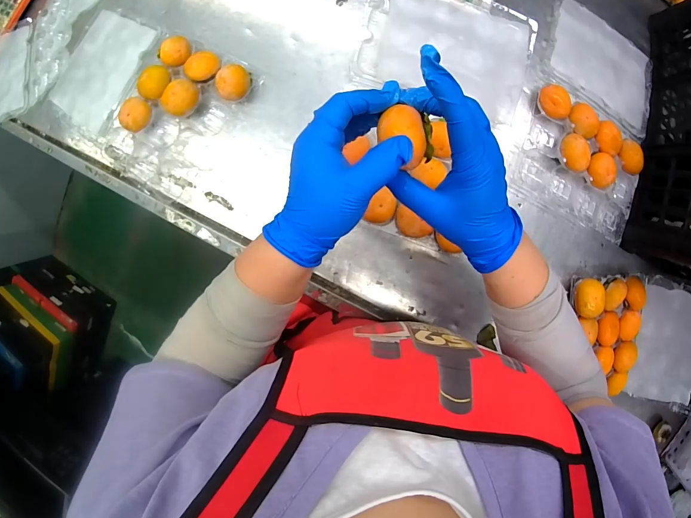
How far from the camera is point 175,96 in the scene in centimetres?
40.4

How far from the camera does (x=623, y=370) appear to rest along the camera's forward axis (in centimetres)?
46.2

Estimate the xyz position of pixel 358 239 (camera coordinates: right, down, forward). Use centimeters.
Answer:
(1.7, -2.6, 48.9)

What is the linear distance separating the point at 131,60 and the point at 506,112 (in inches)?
21.26

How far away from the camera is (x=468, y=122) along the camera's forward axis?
23.0 centimetres

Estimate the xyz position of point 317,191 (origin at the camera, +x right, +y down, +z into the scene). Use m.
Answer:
(-0.019, -0.049, 0.262)

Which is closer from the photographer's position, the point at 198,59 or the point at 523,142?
the point at 198,59

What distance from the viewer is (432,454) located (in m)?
0.20

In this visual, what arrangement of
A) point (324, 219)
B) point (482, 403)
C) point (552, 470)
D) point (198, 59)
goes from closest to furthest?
point (552, 470), point (482, 403), point (324, 219), point (198, 59)

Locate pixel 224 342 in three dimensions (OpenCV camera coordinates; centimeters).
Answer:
(-10.6, 7.4, 30.6)

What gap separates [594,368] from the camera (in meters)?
0.29

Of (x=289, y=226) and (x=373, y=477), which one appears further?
(x=289, y=226)

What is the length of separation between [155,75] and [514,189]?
50.5 cm

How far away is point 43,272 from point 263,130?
1.28 m

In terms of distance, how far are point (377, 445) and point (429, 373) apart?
63mm

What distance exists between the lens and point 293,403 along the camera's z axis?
0.21 meters

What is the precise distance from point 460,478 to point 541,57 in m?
0.53

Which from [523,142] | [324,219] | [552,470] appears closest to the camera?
[552,470]

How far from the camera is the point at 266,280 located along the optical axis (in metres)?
0.29

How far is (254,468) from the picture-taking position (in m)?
0.17

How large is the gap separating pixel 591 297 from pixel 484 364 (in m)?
0.32

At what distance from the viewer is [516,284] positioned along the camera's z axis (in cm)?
28.2

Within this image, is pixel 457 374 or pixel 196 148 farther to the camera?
pixel 196 148
